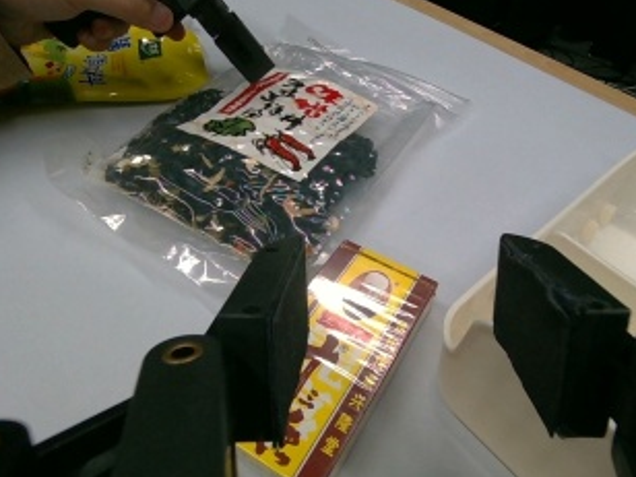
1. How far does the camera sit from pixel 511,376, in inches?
6.0 inches
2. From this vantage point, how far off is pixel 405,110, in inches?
15.0 inches
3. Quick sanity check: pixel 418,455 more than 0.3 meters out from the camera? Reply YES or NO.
NO
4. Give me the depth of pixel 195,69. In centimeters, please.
40.7 centimeters
